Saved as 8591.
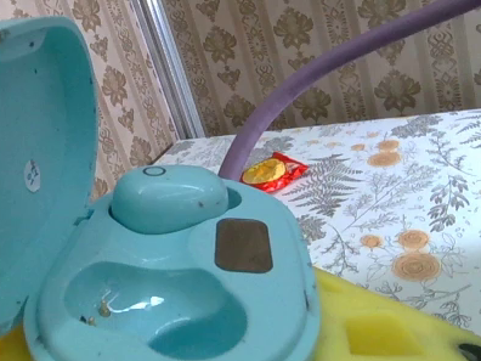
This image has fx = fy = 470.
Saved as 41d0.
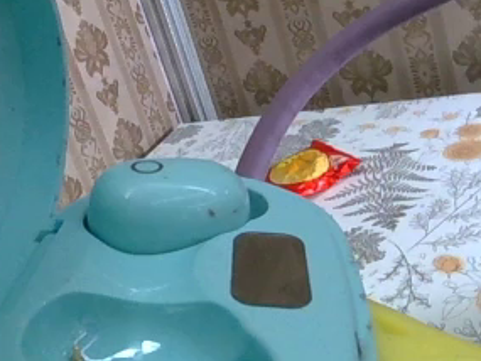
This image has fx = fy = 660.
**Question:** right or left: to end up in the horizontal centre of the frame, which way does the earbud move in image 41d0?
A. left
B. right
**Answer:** B. right

